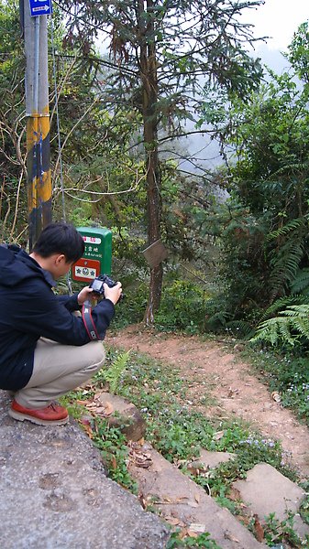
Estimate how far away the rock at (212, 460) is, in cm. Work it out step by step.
Opposite edges: (191, 464), (234, 455)
Physical size ≈ 37.8 cm
Size in the image = √((234 − 191)² + (464 − 455)²) = 44 px
Focal length ≈ 530 px
Depth = focal length × physical size / size in the image = 530 × 37.8 / 44 = 455.3 cm
